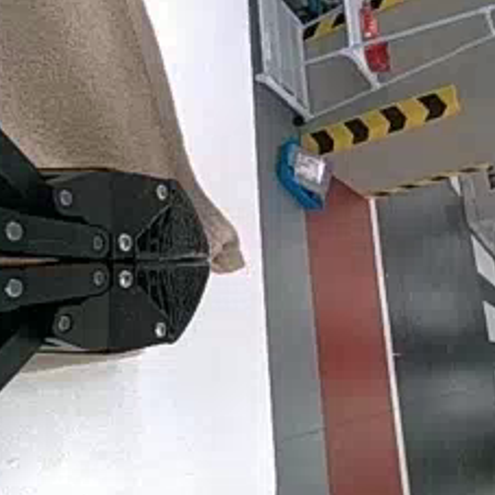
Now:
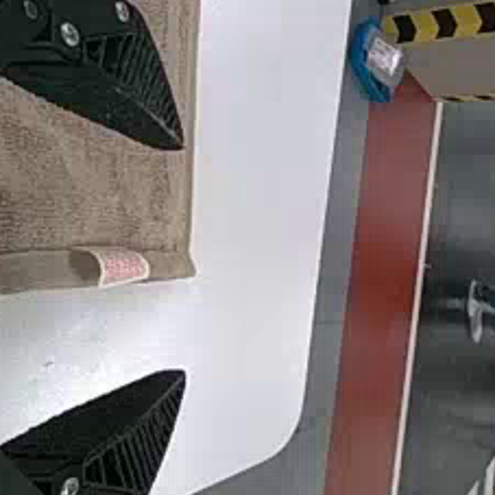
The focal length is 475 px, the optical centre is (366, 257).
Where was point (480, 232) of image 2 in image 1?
[440, 310]
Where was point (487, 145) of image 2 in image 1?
[425, 228]
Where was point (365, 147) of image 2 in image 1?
[309, 252]
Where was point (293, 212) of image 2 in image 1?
[232, 299]
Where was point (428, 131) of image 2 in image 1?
[366, 227]
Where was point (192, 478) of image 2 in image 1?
out of view
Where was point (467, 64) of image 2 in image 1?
[386, 160]
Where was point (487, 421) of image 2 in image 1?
out of view
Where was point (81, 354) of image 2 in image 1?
[44, 448]
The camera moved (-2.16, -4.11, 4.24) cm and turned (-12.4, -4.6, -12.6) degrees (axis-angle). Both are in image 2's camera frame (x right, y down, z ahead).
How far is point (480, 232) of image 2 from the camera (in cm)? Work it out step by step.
Match in image 1: (440, 310)
Lens distortion: small
With the camera's turn undone = (440, 310) rotated by (12.4, 4.6, 12.6) degrees = (477, 227)
Shift in y = 227 − 232 = -5 px, too small to triangulate
Estimated depth ≈ 416.7 cm
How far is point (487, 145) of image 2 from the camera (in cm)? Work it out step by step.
Match in image 1: (425, 228)
Lens distortion: small
With the camera's turn undone = (425, 228) rotated by (12.4, 4.6, 12.6) degrees = (484, 140)
Shift in y = 140 − 145 = -5 px, too small to triangulate
Estimated depth ≈ 410.7 cm
